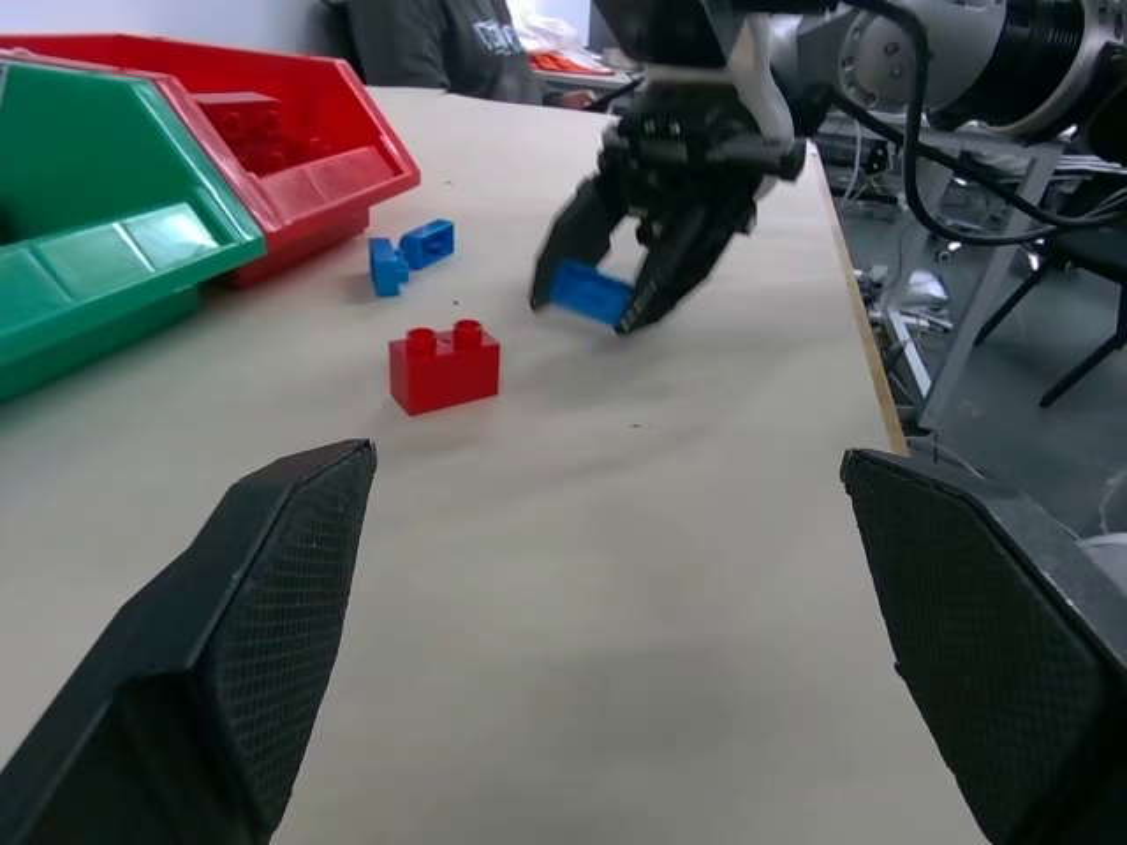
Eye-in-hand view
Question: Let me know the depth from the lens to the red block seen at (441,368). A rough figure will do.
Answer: Approximately 0.22 meters.

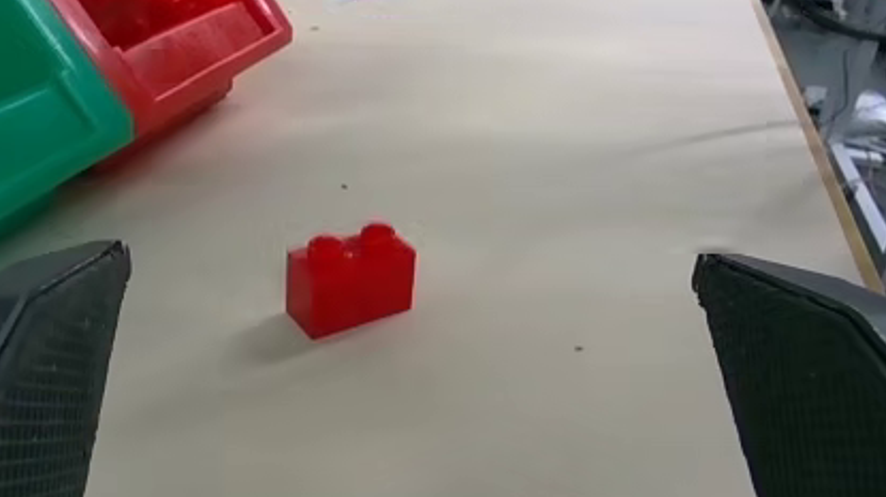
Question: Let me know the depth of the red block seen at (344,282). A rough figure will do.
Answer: Approximately 0.22 meters.

